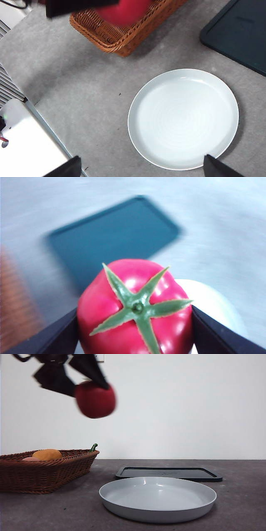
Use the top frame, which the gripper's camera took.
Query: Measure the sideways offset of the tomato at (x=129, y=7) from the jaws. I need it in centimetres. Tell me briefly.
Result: Probably 1.7 centimeters left.
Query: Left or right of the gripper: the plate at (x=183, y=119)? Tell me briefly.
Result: From what I can see, right.
